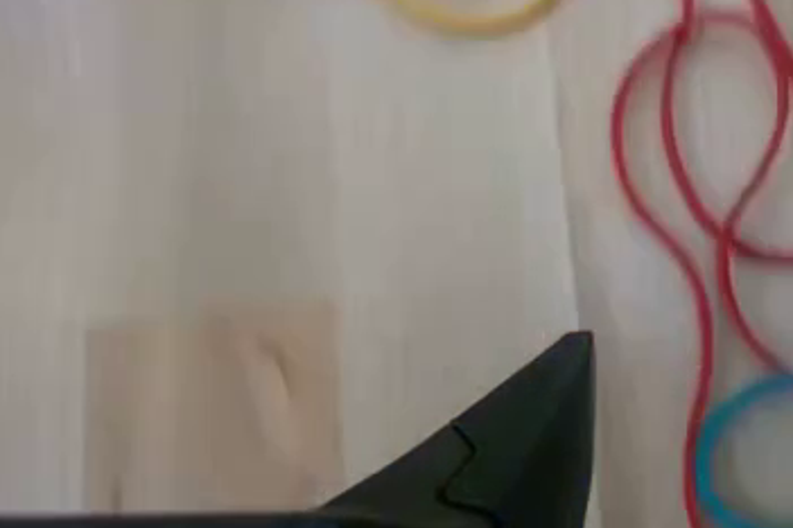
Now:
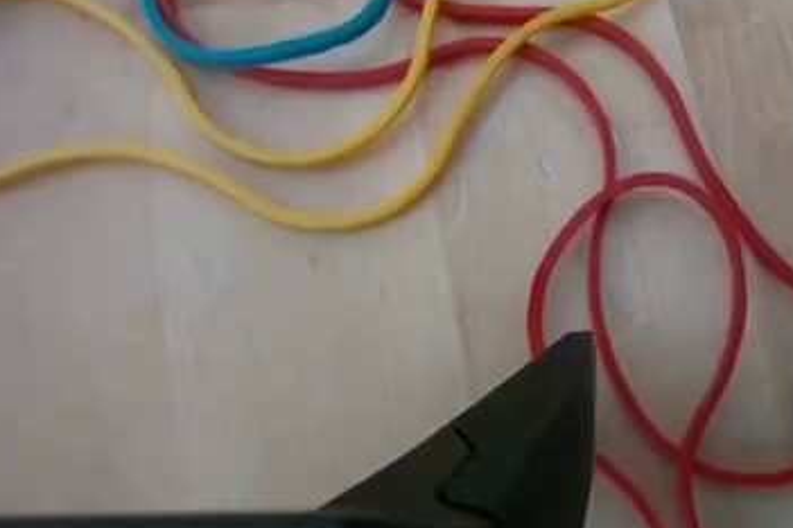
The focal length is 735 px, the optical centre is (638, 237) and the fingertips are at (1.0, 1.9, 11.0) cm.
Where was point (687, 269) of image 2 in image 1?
[742, 90]
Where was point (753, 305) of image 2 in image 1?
[792, 123]
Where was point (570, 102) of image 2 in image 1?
out of view
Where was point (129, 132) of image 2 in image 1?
out of view
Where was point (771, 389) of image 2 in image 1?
out of view
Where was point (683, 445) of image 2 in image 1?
[724, 222]
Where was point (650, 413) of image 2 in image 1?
[701, 195]
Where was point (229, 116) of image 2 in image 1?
out of view
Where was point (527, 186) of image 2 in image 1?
[620, 13]
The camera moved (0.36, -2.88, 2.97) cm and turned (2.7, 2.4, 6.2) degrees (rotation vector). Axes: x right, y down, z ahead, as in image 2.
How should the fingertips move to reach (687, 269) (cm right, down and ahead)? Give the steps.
Match in image 1: (742, 90)
Lens distortion: small
With the camera's turn undone = (742, 90) rotated by (-2.7, -2.4, -6.2) degrees = (696, 118)
Shift in y = 118 - 269 = -151 px
Pixels from centre = 118 - 237 = -119 px
Depth = (focal length * move down - pixels from centre * move ahead) / shift = (735 * (-2.88) - (-119) * 2.97) / (-151) = (-2116.8 - (-353.43)) / (-151) = -1763.37 / (-151) = 11.7 cm
Right of the camera = (x - centre x) * depth / focal length = (687 - 638) * 11.7 / 735 = 0.8 cm
Down from the camera = (y - centre y) * depth / focal length = (269 - 237) * 11.7 / 735 = 0.5 cm
From the fingertips = (right, down, depth) - fingertips = (0.8, 0.5, 11.7) - (1.0, 1.9, 11.0) = (-0.2, -1.4, 0.7) cm
Between the fingers? maybe
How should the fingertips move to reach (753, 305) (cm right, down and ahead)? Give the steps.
Match in image 1: (792, 123)
Lens distortion: small
With the camera's turn undone = (792, 123) rotated by (-2.7, -2.4, -6.2) degrees = (748, 145)
Shift in y = 145 - 305 = -160 px
Pixels from centre = 145 - 237 = -92 px
Depth = (focal length * move down - pixels from centre * move ahead) / shift = (735 * (-2.88) - (-92) * 2.97) / (-160) = (-2116.8 - (-273.24)) / (-160) = -1843.56 / (-160) = 11.5 cm
Right of the camera = (x - centre x) * depth / focal length = (753 - 638) * 11.5 / 735 = 1.8 cm
Down from the camera = (y - centre y) * depth / focal length = (305 - 237) * 11.5 / 735 = 1.1 cm
From the fingertips = (right, down, depth) - fingertips = (1.8, 1.1, 11.5) - (1.0, 1.9, 11.0) = (0.8, -0.8, 0.5) cm
Between the fingers? maybe
